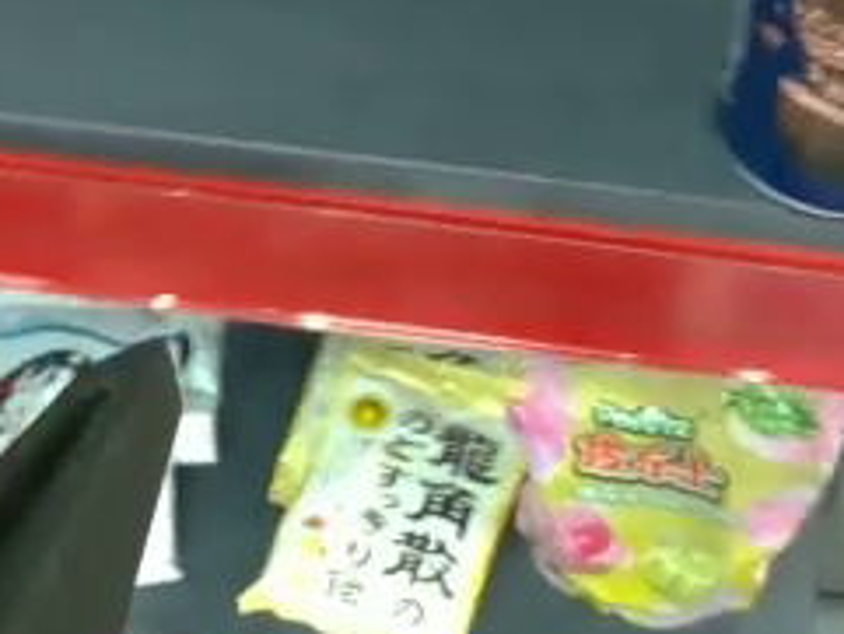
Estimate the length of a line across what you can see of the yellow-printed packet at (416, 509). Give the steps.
True size ≈ 12.2 cm
Edges: (307, 473), (499, 537)
Size in pixels = √((499 − 307)² + (537 − 473)²) = 202 px
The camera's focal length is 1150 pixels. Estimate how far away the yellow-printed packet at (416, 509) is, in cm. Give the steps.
Depth = focal length × true size / size in pixels = 1150 × 12.2 / 202 = 69.5 cm
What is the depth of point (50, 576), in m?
0.090
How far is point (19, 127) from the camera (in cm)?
30.1
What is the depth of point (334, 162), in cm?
29.7
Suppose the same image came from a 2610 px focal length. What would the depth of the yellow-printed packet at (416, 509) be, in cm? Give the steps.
Depth = focal length × true size / size in pixels = 2610 × 12.2 / 202 = 157.6 cm
